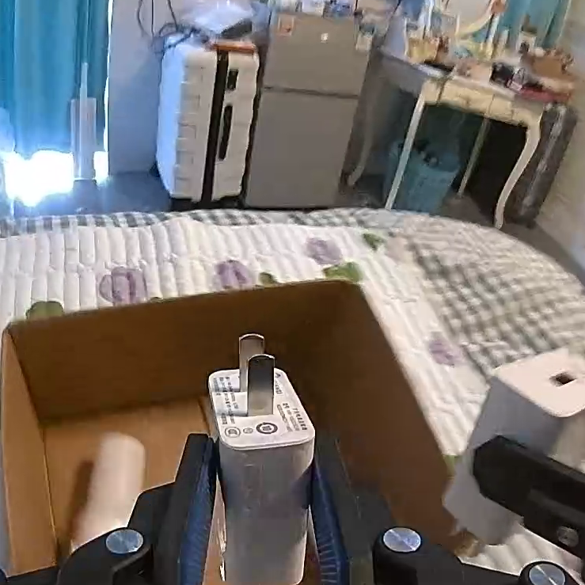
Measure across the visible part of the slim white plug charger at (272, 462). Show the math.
Actual span ≈ 2.1 cm
Edge pixels: (220, 467), (313, 459)
Apparent span = √((313 - 220)² + (467 - 459)²) = 93 px
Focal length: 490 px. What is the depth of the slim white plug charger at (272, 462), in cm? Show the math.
Depth = focal length × actual span / apparent span = 490 × 2.1 / 93 = 11.1 cm
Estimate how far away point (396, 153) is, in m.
1.939
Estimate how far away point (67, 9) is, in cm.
152.6
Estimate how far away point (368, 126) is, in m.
2.019
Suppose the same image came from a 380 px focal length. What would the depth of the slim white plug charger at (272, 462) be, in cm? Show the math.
Depth = focal length × actual span / apparent span = 380 × 2.1 / 93 = 8.6 cm
